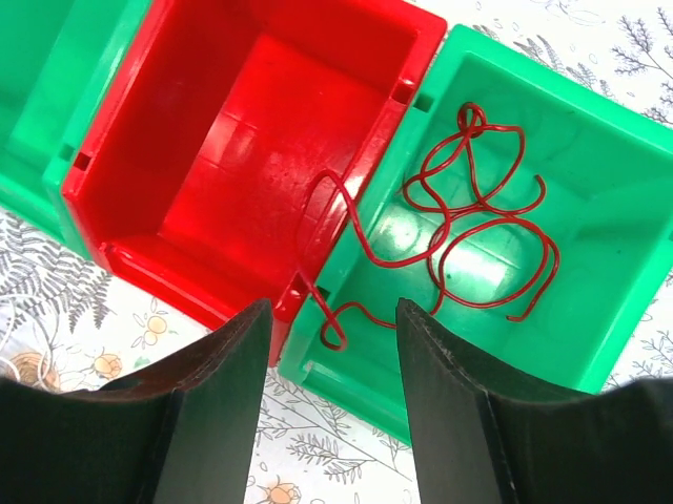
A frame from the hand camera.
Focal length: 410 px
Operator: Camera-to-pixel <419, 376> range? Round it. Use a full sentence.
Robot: From the look of it, pixel <419, 376> is 0.11 metres from the camera.
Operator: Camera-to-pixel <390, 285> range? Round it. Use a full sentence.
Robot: From the look of it, pixel <390, 285> is 0.24 metres from the camera.
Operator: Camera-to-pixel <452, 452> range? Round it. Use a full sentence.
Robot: From the look of it, pixel <452, 452> is 0.08 metres from the camera.
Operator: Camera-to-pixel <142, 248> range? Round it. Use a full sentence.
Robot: From the look of it, pixel <142, 248> is 0.23 metres from the camera.
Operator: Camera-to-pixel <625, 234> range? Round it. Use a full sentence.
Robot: From the look of it, pixel <625, 234> is 0.18 metres from the camera.
